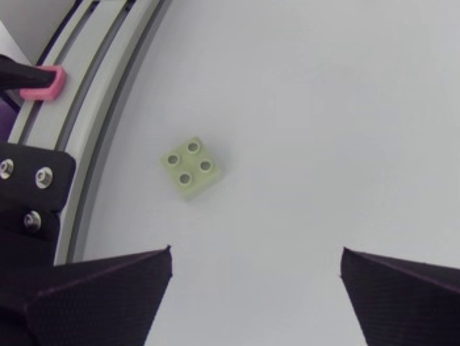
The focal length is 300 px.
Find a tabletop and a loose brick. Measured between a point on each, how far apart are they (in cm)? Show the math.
Tabletop: pixel (379, 115), depth ≈ 24.7 cm
Loose brick: pixel (192, 167), depth ≈ 19.6 cm
Offset across the image ≈ 15.8 cm
Depth offset = 24.7 - 19.6 = 5.1 cm
Total distance = sqrt(offset across the image^2 + depth offset^2) = sqrt(15.8^2 + 5.1^2) = 16.6 cm
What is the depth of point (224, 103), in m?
0.236
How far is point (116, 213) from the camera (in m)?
0.201
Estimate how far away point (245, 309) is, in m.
0.190
